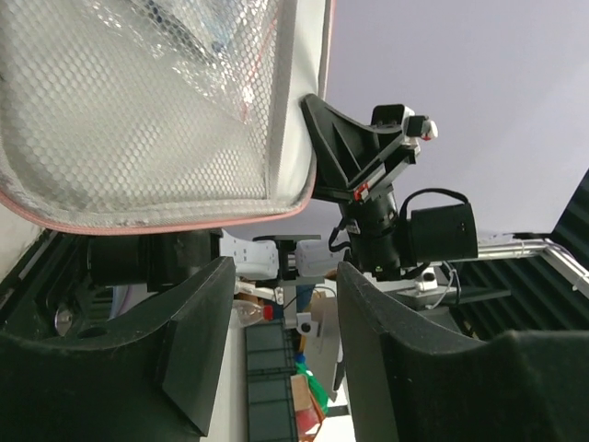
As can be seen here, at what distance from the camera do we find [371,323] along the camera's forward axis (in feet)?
0.27

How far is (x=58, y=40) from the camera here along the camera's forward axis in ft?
0.52

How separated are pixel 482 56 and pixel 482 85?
0.05 metres

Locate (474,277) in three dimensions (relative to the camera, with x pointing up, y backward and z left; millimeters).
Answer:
(-544, -3738, -1852)

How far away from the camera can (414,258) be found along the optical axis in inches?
14.38

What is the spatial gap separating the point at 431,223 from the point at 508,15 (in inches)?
19.20

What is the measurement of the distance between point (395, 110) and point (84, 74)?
12.02 inches

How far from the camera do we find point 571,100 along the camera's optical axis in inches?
27.96

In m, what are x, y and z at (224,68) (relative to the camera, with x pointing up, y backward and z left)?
(0.093, -0.214, 0.043)

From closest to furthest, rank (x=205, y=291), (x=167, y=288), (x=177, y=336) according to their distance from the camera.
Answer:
(x=177, y=336) → (x=205, y=291) → (x=167, y=288)

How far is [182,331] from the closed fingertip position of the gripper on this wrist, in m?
0.07

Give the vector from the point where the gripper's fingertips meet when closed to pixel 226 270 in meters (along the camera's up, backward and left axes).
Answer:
(0.002, 0.018, 0.019)

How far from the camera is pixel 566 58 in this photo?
65.7cm

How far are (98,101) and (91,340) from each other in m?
0.15

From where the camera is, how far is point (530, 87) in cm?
68.2

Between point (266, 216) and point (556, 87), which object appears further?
point (556, 87)

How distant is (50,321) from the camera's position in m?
0.32

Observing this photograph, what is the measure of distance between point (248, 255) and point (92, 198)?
33.9 centimetres

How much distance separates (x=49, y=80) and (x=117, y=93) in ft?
0.09

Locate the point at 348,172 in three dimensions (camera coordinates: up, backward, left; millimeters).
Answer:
(46, -313, -45)

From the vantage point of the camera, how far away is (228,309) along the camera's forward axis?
0.453 feet

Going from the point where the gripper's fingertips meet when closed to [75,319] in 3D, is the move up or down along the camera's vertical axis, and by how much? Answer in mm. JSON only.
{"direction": "down", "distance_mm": 77}

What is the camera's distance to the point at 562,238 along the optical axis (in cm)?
273.4

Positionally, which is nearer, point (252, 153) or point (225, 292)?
point (225, 292)

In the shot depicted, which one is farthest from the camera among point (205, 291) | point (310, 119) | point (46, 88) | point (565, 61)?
point (565, 61)

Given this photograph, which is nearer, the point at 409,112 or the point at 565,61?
the point at 409,112

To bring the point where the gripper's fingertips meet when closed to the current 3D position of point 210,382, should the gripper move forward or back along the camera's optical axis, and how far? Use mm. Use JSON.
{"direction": "back", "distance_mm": 40}
